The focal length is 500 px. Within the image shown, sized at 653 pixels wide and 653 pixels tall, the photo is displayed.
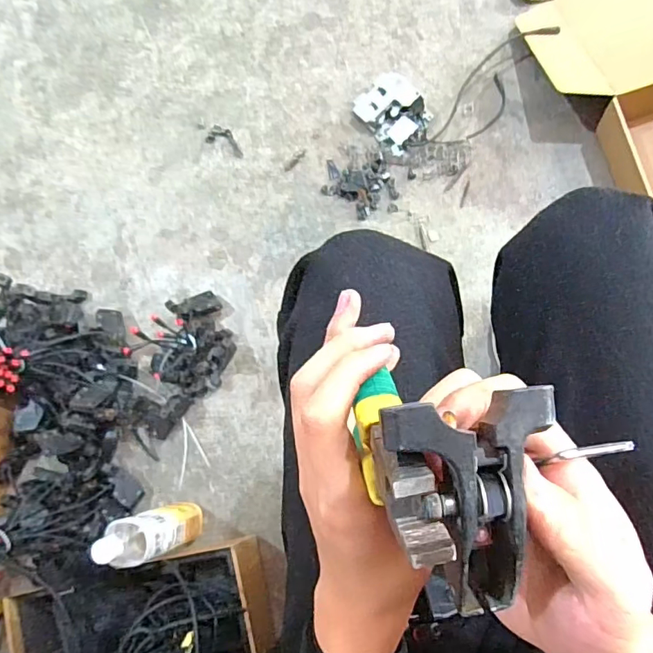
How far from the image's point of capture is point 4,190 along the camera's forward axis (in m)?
1.056

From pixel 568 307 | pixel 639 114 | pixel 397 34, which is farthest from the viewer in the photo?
pixel 397 34

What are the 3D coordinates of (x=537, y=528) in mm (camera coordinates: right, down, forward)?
(64, 62, 136)

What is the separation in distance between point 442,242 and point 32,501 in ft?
2.567

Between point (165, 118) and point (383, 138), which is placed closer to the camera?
point (383, 138)

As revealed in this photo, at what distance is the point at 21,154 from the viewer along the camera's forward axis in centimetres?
106.3

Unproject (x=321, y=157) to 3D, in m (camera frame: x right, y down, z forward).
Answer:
(0.007, -0.281, 0.921)

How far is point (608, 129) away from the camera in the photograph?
77.6 centimetres

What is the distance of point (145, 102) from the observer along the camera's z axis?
3.327 ft

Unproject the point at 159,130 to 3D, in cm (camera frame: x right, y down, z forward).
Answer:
(-27.2, -33.1, 100.1)

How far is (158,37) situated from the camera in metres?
1.034

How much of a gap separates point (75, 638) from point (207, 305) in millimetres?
502

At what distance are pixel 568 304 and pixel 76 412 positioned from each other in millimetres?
790

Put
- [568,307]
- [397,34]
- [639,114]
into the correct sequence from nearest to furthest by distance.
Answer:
[568,307]
[639,114]
[397,34]

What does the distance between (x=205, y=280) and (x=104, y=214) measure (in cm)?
21.9

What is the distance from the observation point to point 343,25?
37.48 inches

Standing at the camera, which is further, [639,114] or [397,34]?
[397,34]

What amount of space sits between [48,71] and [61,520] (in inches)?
31.28

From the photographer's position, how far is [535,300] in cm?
31.0

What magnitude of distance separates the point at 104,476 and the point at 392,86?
79.7 centimetres

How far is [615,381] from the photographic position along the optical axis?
0.914 ft

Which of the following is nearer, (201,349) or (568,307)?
(568,307)

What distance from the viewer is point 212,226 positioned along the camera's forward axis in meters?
0.948
